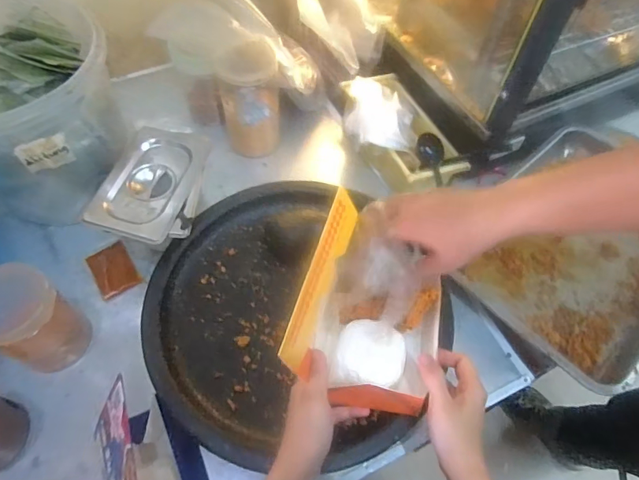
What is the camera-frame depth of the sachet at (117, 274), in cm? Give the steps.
Edges: (101, 249), (124, 292)
Actual span across the line of sight ≈ 6.9 cm
Span in pixels = sqrt((124 - 101)^2 + (292 - 249)^2) = 49 px
Focal length ≈ 450 px
Distance = focal length * actual span / span in pixels = 450 * 6.9 / 49 = 63.4 cm
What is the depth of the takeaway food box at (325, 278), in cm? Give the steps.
Edges: (338, 188), (419, 414)
Actual span across the line of sight ≈ 24.4 cm
Span in pixels = sqrt((419 - 338)^2 + (414 - 188)^2) = 240 px
Distance = focal length * actual span / span in pixels = 450 * 24.4 / 240 = 45.8 cm
